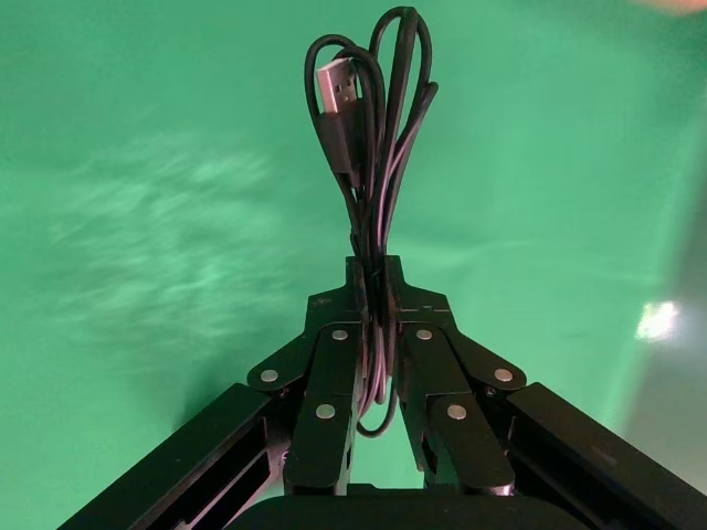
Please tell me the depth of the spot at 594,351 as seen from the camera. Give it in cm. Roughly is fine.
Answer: 33 cm
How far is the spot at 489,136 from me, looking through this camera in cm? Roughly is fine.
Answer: 28 cm
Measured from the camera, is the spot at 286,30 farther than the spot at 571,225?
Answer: no
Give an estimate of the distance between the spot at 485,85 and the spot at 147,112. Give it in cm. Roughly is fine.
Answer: 18 cm
